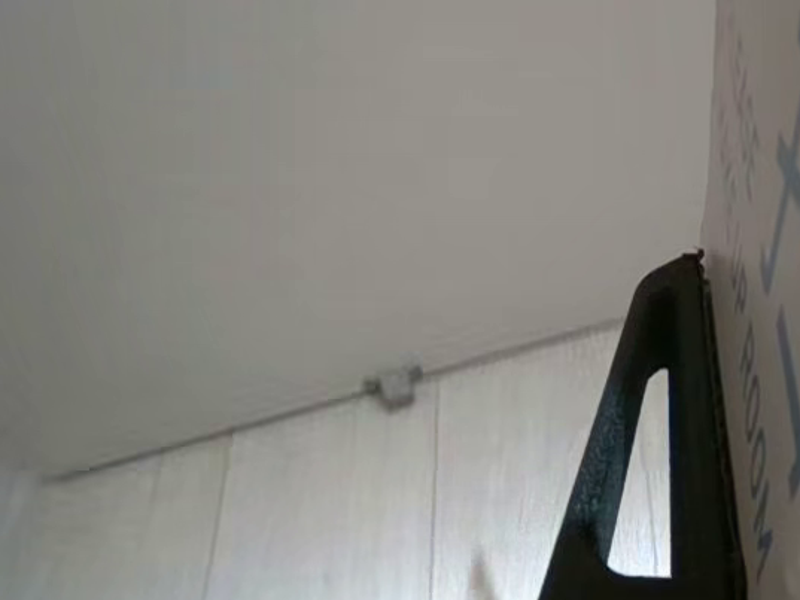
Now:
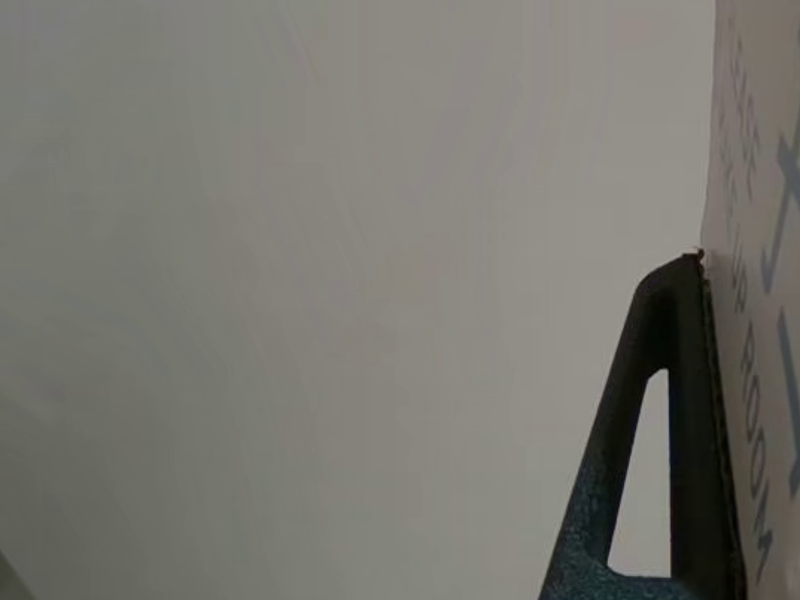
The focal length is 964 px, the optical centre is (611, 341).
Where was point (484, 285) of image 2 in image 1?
out of view
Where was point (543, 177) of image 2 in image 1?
out of view
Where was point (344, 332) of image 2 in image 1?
[170, 10]
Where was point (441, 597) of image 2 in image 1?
[338, 310]
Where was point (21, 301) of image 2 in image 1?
out of view
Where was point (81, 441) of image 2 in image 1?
out of view
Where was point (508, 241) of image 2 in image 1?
out of view
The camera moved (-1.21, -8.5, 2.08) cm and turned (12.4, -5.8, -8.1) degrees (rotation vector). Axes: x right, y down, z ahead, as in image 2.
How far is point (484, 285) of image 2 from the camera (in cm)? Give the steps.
In image 1: out of view, so can't triangulate
Depth ≈ 53.6 cm
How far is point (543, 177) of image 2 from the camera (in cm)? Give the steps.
In image 1: out of view, so can't triangulate
Depth ≈ 49.1 cm
